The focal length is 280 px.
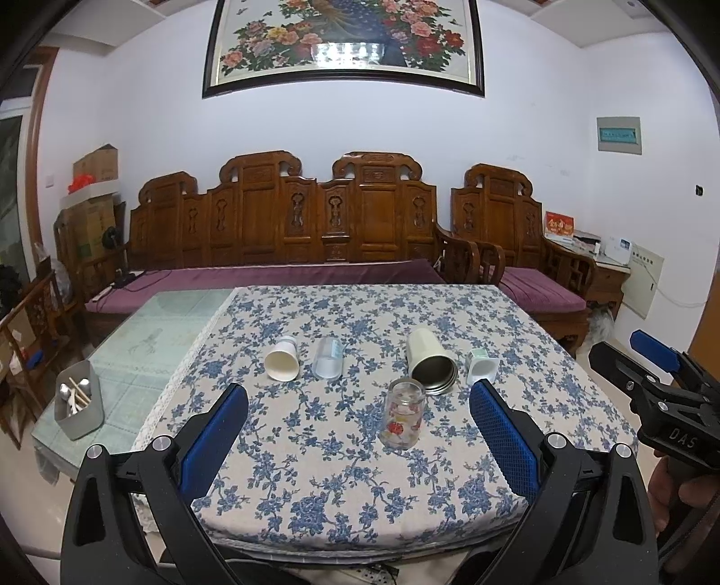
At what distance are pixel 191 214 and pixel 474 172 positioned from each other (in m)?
1.812

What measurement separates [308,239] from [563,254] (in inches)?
61.77

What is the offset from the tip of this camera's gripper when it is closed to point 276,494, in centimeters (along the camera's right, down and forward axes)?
(-11.6, 22.7, 17.6)

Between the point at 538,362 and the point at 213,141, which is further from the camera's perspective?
the point at 213,141

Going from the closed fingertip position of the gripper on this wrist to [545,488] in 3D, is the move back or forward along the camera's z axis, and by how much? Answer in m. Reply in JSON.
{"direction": "back", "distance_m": 0.083}

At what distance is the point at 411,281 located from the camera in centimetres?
129.6

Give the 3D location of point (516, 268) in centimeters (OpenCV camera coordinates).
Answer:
(100.4, -24.0, 155.9)

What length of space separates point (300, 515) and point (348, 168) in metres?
1.605

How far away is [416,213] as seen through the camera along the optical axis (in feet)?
5.066

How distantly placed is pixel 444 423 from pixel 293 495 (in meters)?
0.275

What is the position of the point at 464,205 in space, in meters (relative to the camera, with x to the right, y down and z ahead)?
(0.647, -0.621, 1.548)

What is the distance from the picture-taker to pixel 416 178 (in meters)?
1.494

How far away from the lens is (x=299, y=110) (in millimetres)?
1318

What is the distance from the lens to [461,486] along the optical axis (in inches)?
12.52

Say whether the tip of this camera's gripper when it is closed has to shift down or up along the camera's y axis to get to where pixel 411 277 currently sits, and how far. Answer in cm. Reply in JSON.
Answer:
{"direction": "up", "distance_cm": 17.5}

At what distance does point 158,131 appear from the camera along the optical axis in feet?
4.093

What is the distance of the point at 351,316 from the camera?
77.4cm

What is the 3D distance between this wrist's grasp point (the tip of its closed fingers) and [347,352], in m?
0.498

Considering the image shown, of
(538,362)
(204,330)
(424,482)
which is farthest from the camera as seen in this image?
(204,330)

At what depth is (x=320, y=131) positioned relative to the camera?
1.385 meters

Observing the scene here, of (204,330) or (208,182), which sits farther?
(208,182)

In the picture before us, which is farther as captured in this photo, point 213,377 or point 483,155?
point 483,155

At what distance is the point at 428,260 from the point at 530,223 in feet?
2.642

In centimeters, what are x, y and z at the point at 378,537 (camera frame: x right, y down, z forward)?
(2.3, 29.3, 25.9)

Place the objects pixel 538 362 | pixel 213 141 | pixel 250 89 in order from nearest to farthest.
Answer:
pixel 538 362
pixel 250 89
pixel 213 141

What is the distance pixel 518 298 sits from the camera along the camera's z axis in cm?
111.6

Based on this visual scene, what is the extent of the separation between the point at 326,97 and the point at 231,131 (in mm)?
616
